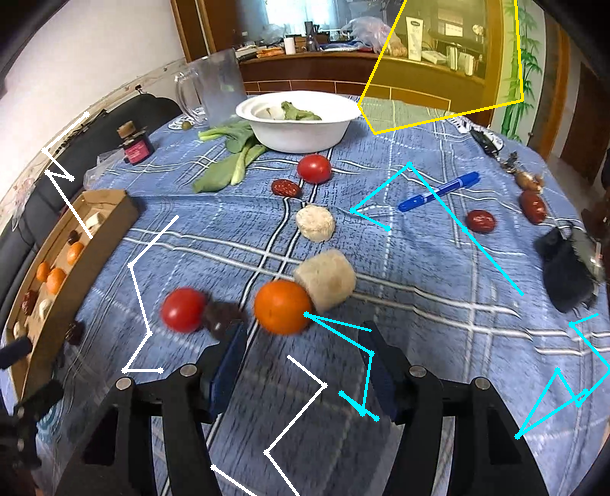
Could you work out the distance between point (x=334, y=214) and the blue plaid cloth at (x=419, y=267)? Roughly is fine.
8 cm
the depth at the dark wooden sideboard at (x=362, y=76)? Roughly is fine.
58 cm
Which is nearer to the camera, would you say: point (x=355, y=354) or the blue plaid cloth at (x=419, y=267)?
point (x=355, y=354)
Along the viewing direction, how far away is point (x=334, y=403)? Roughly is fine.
11 cm
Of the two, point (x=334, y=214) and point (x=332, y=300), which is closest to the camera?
point (x=332, y=300)
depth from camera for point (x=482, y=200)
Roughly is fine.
18 cm
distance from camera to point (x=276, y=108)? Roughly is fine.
27 cm
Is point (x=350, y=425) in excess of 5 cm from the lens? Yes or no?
yes
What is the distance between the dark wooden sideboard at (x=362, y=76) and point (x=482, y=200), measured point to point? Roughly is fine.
68 cm
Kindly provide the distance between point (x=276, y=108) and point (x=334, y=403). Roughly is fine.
34 cm
